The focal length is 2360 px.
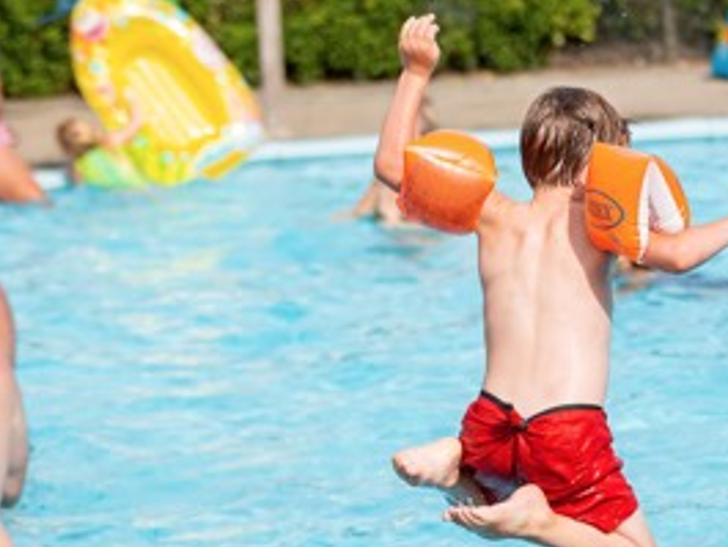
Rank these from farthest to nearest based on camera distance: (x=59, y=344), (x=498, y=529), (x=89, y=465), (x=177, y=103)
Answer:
(x=177, y=103) → (x=59, y=344) → (x=89, y=465) → (x=498, y=529)

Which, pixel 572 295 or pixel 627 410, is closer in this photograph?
pixel 572 295

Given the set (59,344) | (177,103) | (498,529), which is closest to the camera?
(498,529)

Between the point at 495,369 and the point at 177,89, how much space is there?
311 inches

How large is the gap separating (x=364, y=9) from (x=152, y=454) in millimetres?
7803

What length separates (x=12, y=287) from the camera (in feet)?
36.7

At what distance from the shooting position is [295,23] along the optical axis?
1608cm

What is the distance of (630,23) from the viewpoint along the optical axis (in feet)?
54.2

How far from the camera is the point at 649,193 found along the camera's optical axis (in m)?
5.29

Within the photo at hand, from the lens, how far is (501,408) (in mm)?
5521

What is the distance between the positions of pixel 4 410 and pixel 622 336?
4001 millimetres

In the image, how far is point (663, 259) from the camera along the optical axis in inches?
209

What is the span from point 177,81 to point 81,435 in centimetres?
470

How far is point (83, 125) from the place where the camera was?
1300cm

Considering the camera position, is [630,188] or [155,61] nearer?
[630,188]

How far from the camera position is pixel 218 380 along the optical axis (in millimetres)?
9686

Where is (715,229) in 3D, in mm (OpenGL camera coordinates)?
(787, 99, -5258)

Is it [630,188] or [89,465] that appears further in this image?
[89,465]

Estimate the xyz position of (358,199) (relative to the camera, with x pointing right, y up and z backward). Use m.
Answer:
(-0.03, 0.40, -12.88)

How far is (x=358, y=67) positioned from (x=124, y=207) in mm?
3825

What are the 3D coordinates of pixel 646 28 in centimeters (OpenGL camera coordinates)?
(198, 172, -1655)

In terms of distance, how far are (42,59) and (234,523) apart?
339 inches

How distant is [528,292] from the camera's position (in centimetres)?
550
